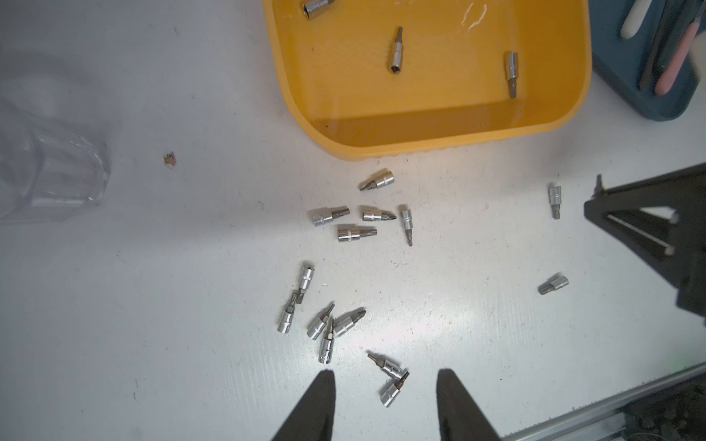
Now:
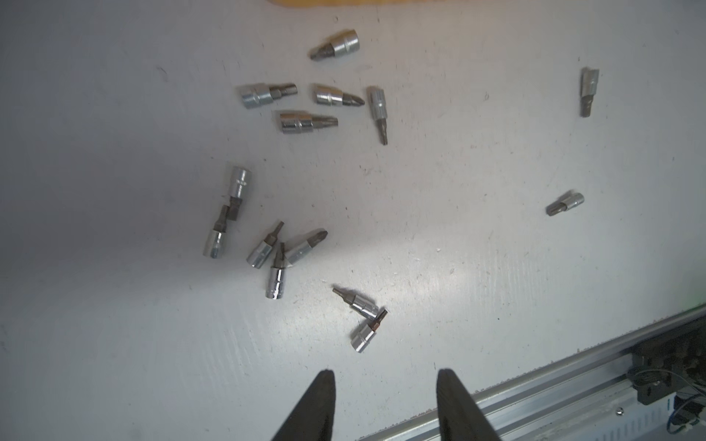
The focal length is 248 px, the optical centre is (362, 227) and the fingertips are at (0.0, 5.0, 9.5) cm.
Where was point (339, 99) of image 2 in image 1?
[379, 217]
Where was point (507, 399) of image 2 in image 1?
out of view
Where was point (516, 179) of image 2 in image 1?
[512, 266]
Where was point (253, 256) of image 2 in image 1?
[312, 331]
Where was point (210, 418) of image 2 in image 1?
out of view
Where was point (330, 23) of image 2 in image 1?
[374, 165]
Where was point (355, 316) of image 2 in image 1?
[384, 376]
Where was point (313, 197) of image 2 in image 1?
[356, 284]
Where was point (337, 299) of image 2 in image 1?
[371, 362]
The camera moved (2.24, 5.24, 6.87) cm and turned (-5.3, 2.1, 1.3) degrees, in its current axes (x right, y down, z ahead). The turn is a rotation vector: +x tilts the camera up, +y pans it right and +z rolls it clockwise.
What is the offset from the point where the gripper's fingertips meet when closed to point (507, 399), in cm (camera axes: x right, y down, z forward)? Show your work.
Same point in image 1: out of view, so can't triangulate
Estimated depth ~ 24.2 cm
Right of the camera ~ 14.1 cm
Down from the camera ~ 15.7 cm
From the fingertips = (right, down, depth) - fingertips = (14.1, 15.7, 24.2) - (0.0, 5.0, 9.5) = (14.1, 10.7, 14.7) cm
Would closing now pinch that exact spot? no
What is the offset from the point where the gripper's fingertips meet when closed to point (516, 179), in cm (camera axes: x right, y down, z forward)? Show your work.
Same point in image 1: (512, 266)
Lens distortion: small, but non-square pixels can throw off triangulation
Estimated depth ~ 22.5 cm
Right of the camera ~ 13.9 cm
Down from the camera ~ -4.1 cm
From the fingertips = (right, down, depth) - fingertips = (13.9, -4.1, 22.5) - (0.0, 5.0, 9.5) = (13.9, -9.1, 13.0) cm
Would closing now pinch that exact spot? no
